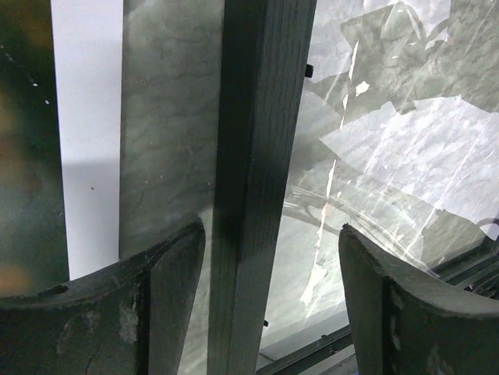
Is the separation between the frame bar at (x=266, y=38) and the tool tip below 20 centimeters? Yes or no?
Yes
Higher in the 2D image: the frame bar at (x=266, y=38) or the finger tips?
The frame bar at (x=266, y=38)
